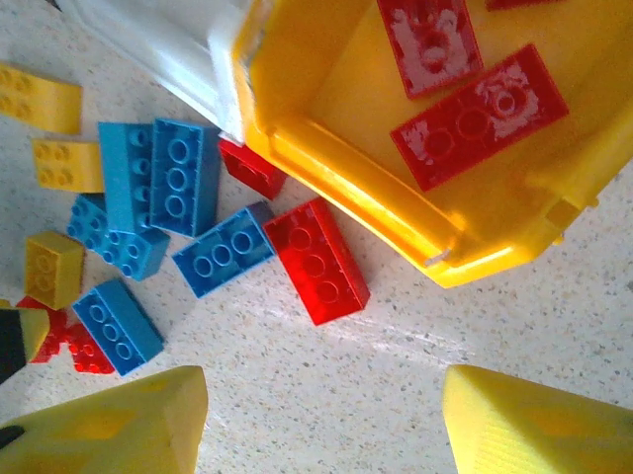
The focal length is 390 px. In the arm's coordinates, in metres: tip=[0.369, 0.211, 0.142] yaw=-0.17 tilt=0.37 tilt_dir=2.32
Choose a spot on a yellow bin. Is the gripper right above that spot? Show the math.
Yellow bin: pixel (323, 99)
Where the gripper would land: (393, 250)
Offset right in the picture: about -0.036 m
Offset up in the picture: about 0.080 m
Picture right, in the arm's axes = (cos(yaw), sin(yaw)) = (cos(-0.17), sin(-0.17)) = (0.986, -0.169)
Picture up, in the arm's axes = (-sin(yaw), cos(yaw)) = (0.169, 0.986)
Move = offset right * picture right + offset up * picture up = -0.036 * (0.986, -0.169) + 0.080 * (0.169, 0.986) = (-0.022, 0.085) m
New position = tip + move = (0.369, 0.211) + (-0.022, 0.085) = (0.347, 0.296) m
Distance to move = sqrt((-0.022)^2 + 0.085^2) = 0.088 m
Lined up (within 0.02 m)? 0.088 >= 0.02, so no
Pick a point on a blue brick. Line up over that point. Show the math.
Blue brick: pixel (235, 246)
Where the gripper would land: (393, 250)
Offset right in the picture: about -0.086 m
Offset up in the picture: about 0.003 m
Picture right, in the arm's axes = (cos(yaw), sin(yaw)) = (cos(-0.17), sin(-0.17)) = (0.986, -0.169)
Picture up, in the arm's axes = (-sin(yaw), cos(yaw)) = (0.169, 0.986)
Move = offset right * picture right + offset up * picture up = -0.086 * (0.986, -0.169) + 0.003 * (0.169, 0.986) = (-0.084, 0.017) m
New position = tip + move = (0.369, 0.211) + (-0.084, 0.017) = (0.285, 0.228) m
Distance to move = sqrt((-0.084)^2 + 0.017^2) = 0.086 m
Lined up before the move (within 0.02 m)? 0.086 >= 0.02, so no
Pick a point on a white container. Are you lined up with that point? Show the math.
White container: pixel (181, 41)
Where the gripper would land: (393, 250)
Offset right in the picture: about -0.100 m
Offset up in the picture: about 0.108 m
Picture right, in the arm's axes = (cos(yaw), sin(yaw)) = (cos(-0.17), sin(-0.17)) = (0.986, -0.169)
Picture up, in the arm's axes = (-sin(yaw), cos(yaw)) = (0.169, 0.986)
Move = offset right * picture right + offset up * picture up = -0.100 * (0.986, -0.169) + 0.108 * (0.169, 0.986) = (-0.080, 0.123) m
New position = tip + move = (0.369, 0.211) + (-0.080, 0.123) = (0.289, 0.334) m
Distance to move = sqrt((-0.080)^2 + 0.123^2) = 0.147 m
Lined up (within 0.02 m)? 0.147 >= 0.02, so no
